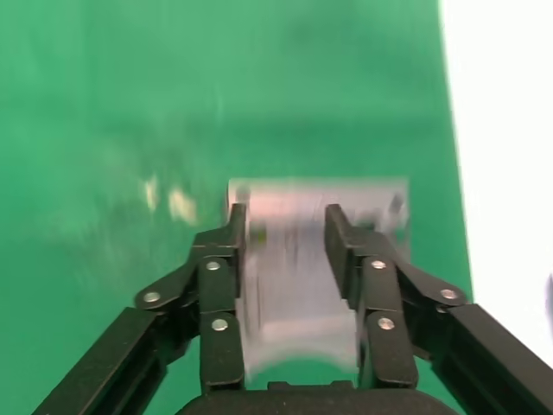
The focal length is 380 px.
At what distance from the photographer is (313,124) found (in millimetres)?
252

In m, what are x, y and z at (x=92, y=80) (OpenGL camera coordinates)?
(-0.115, 0.079, -0.233)

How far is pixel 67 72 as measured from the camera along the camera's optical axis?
0.23 metres

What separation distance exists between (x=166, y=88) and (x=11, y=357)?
7.30 inches

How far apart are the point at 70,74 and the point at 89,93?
1.6cm

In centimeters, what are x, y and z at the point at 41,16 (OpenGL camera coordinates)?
(-14.6, 11.8, -22.9)

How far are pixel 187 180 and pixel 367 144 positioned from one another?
0.12 metres

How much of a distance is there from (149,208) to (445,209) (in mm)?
198

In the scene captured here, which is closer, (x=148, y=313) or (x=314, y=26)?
(x=148, y=313)

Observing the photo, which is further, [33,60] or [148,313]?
[33,60]

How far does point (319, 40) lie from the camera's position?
25.9cm

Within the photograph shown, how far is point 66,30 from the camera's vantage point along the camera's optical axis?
232mm

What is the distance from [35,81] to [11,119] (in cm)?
2.7

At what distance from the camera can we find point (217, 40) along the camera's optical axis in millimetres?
247

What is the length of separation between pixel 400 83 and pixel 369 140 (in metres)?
0.05

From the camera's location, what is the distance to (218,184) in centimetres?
23.8

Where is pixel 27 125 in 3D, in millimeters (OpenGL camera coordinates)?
(-152, 50, -224)

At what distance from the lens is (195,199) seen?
0.23 metres

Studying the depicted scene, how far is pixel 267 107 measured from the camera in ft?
0.81

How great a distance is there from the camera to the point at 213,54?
246mm
